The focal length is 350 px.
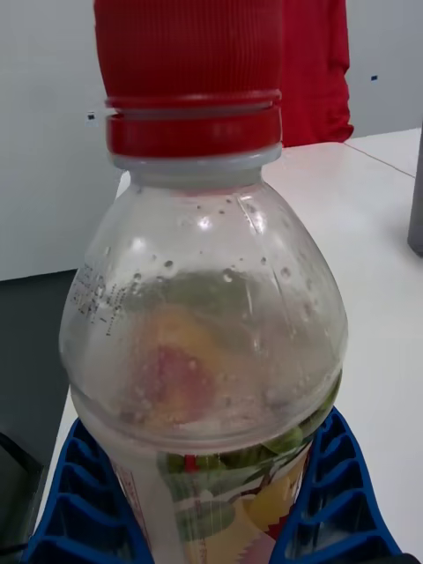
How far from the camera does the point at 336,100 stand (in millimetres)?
928

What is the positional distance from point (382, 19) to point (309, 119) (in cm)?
113.5

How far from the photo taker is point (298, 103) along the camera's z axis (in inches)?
35.86

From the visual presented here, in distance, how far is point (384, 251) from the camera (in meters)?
0.471

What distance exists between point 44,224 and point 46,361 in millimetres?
756

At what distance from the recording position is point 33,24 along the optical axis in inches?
53.13

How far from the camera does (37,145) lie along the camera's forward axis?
1.596 metres

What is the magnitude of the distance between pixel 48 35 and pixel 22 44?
11.3 centimetres

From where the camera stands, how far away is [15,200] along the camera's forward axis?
5.627ft

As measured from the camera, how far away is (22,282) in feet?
6.419

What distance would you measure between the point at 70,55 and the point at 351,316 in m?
1.619

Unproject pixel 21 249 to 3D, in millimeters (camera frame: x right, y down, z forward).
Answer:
(-1006, -189, 1859)

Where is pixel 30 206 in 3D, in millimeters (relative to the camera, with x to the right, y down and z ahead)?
(-900, -396, 1744)

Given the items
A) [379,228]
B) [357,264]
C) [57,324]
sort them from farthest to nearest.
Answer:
1. [57,324]
2. [379,228]
3. [357,264]

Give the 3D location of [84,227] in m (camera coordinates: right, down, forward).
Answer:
(-0.663, -0.305, 1.855)

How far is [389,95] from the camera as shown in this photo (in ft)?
5.758

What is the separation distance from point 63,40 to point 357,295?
160.5 centimetres

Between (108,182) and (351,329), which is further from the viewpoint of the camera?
(108,182)

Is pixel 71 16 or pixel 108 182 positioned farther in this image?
pixel 108 182

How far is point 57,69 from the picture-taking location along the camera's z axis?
4.737ft

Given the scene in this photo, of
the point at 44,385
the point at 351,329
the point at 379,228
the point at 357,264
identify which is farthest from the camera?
the point at 44,385

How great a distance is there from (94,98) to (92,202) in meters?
0.489

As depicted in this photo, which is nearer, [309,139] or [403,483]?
[403,483]
